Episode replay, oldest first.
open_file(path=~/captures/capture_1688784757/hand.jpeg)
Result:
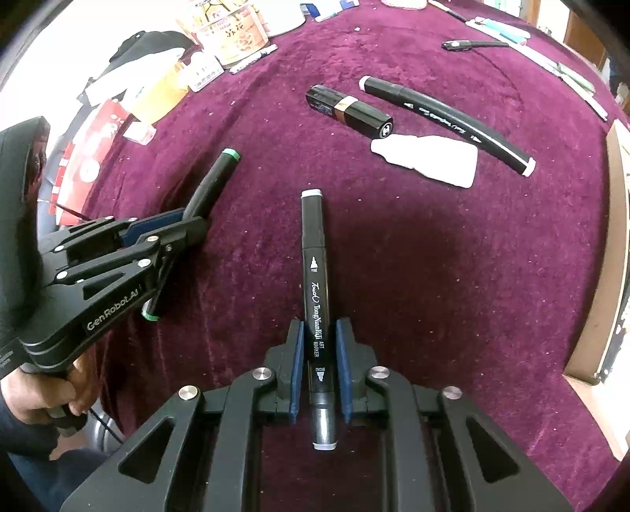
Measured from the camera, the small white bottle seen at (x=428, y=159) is 11.6 cm away.
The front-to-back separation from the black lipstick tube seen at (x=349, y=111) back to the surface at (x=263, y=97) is 4.6 cm.
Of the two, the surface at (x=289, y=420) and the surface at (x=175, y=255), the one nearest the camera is the surface at (x=289, y=420).
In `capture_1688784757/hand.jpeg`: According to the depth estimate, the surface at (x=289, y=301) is 13.6 cm from the camera.
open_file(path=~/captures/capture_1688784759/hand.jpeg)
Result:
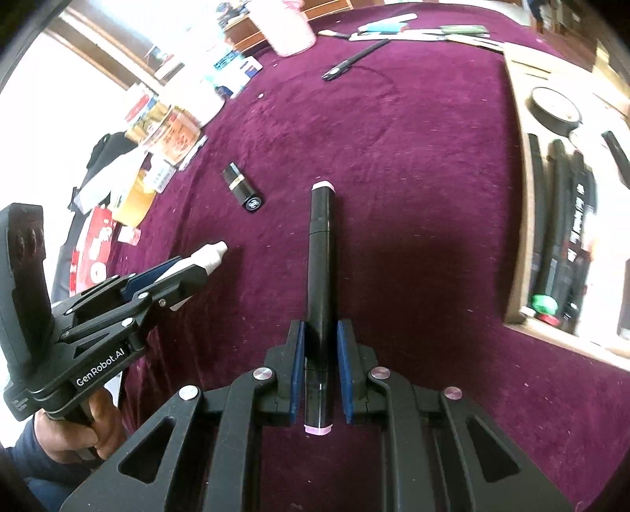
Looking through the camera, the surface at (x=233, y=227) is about 21.9 cm away.
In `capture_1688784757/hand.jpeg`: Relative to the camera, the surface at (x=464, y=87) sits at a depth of 13.8 cm.
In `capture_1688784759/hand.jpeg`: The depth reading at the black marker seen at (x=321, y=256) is 12.6 cm.
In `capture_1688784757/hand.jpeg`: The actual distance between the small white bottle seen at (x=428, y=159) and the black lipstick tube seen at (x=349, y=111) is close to 6.5 cm.
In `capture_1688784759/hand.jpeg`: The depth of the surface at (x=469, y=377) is 10.7 cm.
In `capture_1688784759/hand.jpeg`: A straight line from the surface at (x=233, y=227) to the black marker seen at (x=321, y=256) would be 12.8 cm long.
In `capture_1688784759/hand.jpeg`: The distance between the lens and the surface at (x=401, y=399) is 6.3 cm.
